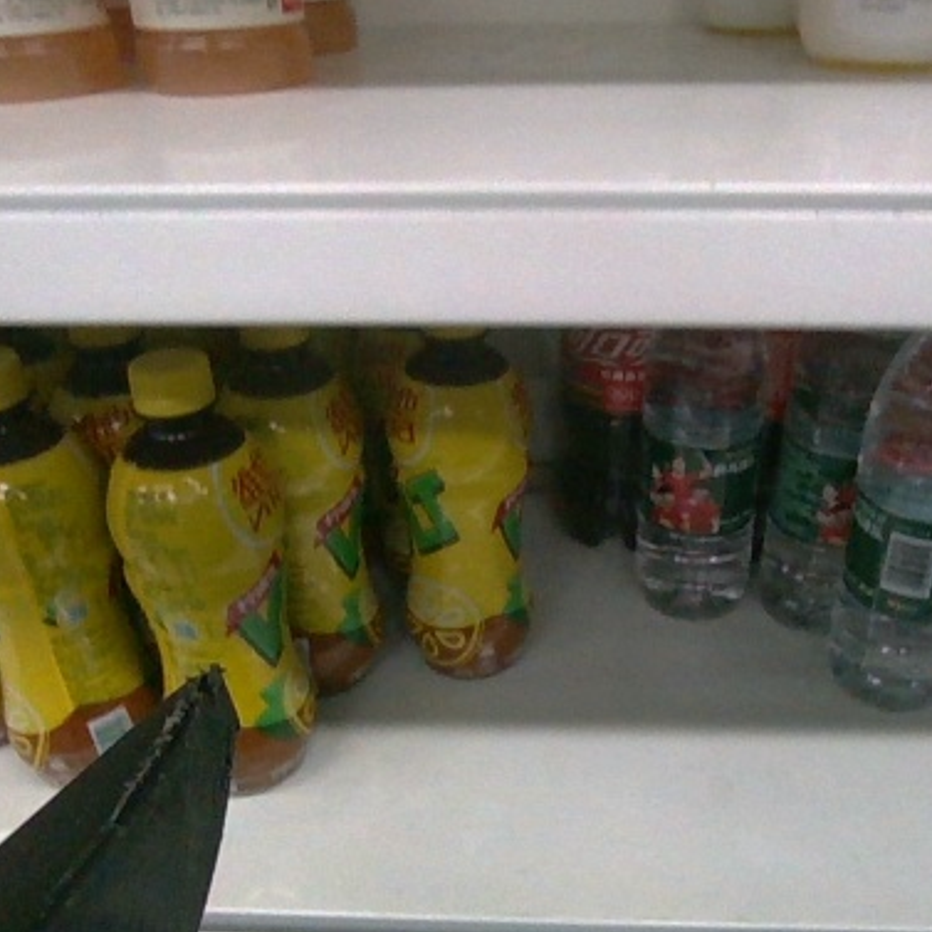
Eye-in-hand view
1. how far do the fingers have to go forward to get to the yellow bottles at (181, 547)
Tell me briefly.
Approximately 238 mm.
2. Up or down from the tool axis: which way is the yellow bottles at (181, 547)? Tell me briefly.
Go down.
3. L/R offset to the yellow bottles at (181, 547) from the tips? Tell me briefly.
It's 144 mm to the left.
